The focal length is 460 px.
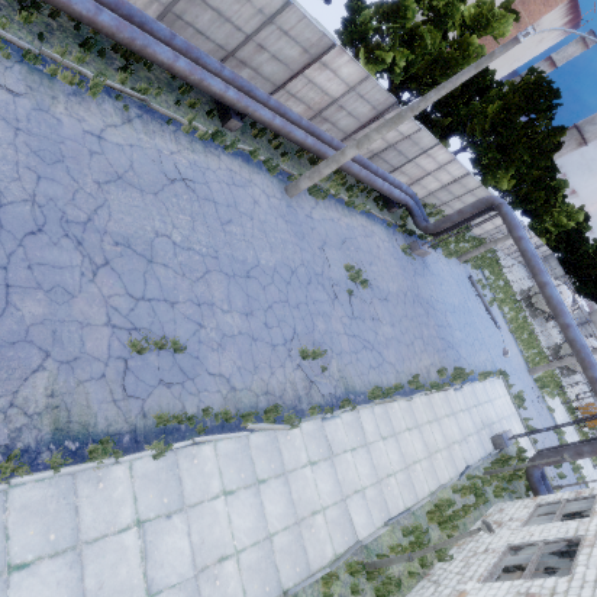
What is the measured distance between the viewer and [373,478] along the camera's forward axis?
45.6ft

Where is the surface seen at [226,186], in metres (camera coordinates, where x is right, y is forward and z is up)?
(-2.23, 13.87, 3.51)

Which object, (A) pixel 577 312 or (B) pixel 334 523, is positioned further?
(A) pixel 577 312

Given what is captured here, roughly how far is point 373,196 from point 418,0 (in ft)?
30.9

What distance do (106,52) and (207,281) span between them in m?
6.96

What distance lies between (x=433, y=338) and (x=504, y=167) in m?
16.3

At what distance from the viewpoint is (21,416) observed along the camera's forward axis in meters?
6.98

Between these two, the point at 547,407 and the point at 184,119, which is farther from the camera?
the point at 547,407

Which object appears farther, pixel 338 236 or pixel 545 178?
pixel 545 178

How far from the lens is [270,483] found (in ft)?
34.8

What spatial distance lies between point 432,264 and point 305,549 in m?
20.7

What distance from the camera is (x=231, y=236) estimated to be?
1302cm

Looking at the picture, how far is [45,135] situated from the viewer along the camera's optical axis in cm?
915

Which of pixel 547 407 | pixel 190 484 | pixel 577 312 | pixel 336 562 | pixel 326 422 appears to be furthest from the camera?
pixel 577 312

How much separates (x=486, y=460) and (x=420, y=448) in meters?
6.20

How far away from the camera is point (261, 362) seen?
470 inches

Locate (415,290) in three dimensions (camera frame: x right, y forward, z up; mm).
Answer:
(5787, 23687, 539)

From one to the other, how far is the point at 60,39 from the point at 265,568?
12748 mm

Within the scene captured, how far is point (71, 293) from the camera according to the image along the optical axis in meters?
8.36

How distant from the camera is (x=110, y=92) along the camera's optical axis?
11289mm

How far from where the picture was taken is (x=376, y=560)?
1255 cm

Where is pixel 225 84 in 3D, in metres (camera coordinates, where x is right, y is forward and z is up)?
(-2.29, 13.65, 6.68)

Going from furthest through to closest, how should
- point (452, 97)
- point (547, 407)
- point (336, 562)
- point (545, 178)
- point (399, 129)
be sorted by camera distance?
point (545, 178) > point (547, 407) > point (452, 97) > point (399, 129) > point (336, 562)
